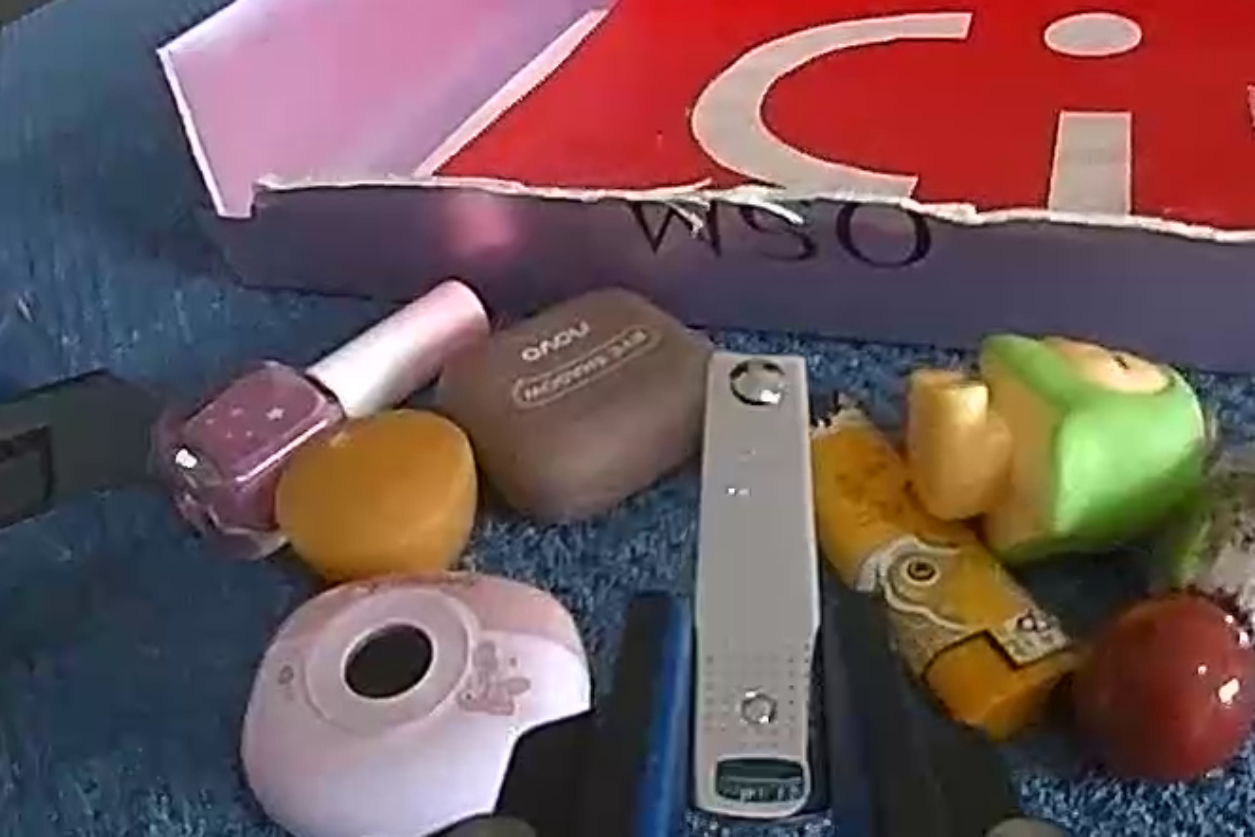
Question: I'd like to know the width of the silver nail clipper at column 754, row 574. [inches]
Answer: Somewhere near 0.5 inches.

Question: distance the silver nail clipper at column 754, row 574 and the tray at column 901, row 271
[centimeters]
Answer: It's about 10.8 centimeters.

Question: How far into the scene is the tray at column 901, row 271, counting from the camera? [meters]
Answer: The camera is 0.218 meters from the tray at column 901, row 271.

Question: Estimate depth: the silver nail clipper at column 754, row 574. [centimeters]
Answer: Close to 12.1 centimeters.

